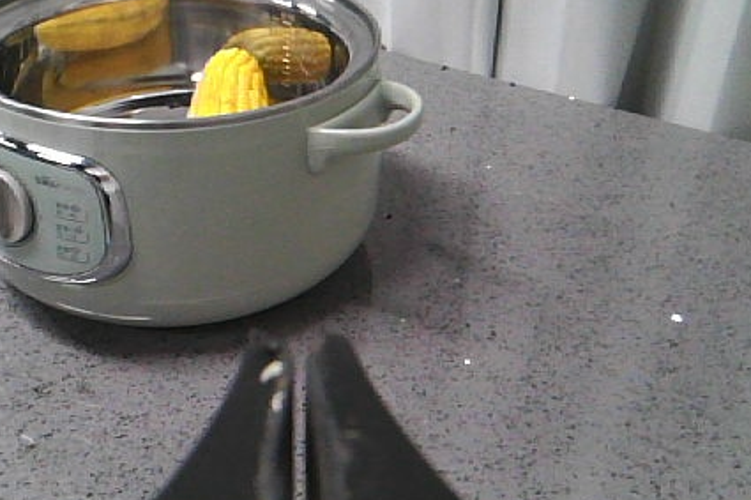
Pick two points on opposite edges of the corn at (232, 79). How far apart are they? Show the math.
Actual size ≈ 4.1 cm
Endpoints: (196, 86), (262, 75)
Size in pixels = √((262 − 196)² + (86 − 75)²) = 67 px
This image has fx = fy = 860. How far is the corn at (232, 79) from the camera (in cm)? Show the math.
Depth = focal length × actual size / size in pixels = 860 × 4.1 / 67 = 52.6 cm
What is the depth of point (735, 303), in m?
0.491
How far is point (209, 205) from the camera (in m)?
0.410
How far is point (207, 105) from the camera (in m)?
0.490
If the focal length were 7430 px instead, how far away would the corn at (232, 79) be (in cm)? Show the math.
Depth = focal length × actual size / size in pixels = 7430 × 4.1 / 67 = 454.7 cm
